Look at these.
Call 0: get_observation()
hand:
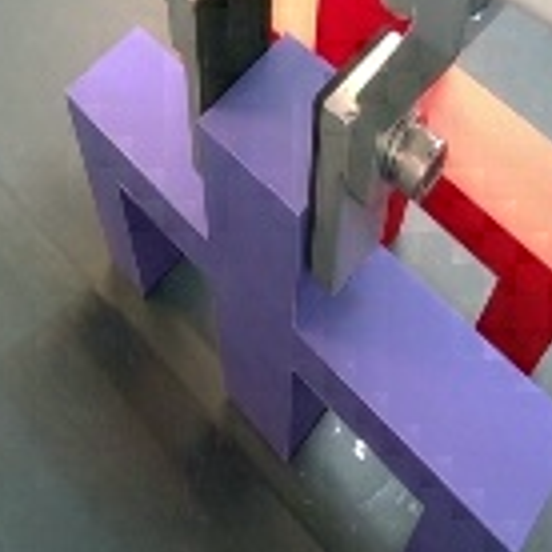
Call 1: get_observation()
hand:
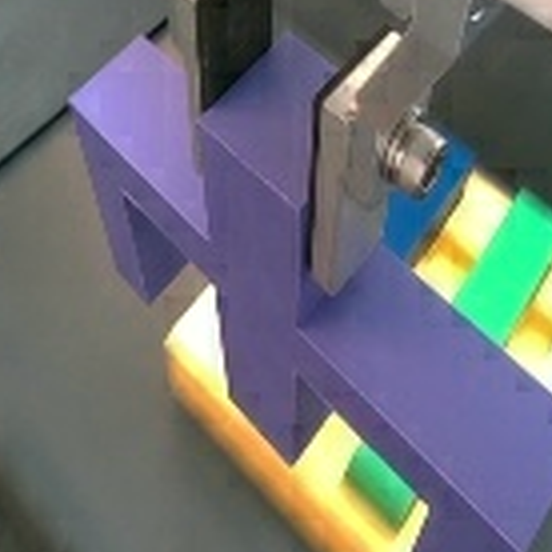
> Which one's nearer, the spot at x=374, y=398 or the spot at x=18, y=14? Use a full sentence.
Looking at the spot at x=374, y=398 and the spot at x=18, y=14, what sits nearer the lens is the spot at x=374, y=398.
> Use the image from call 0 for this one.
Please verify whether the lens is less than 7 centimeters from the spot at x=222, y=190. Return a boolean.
False
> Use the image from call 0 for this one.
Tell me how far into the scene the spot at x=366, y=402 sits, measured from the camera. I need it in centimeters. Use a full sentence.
Along the camera's viewing axis, the spot at x=366, y=402 is 15.5 centimeters out.
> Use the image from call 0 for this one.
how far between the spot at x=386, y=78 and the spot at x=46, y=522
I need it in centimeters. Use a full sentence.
The spot at x=46, y=522 lies at a distance from the spot at x=386, y=78 of about 15.3 centimeters.
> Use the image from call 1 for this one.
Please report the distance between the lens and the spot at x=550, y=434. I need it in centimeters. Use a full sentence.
Along the camera's viewing axis, the spot at x=550, y=434 is 14.9 centimeters out.
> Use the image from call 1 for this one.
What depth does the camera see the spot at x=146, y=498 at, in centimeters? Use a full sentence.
The estimated depth of the spot at x=146, y=498 from the camera is 40.9 centimeters.
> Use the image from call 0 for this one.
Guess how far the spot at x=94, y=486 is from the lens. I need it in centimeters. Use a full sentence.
In camera coordinates, the spot at x=94, y=486 has a depth of 20.4 centimeters.
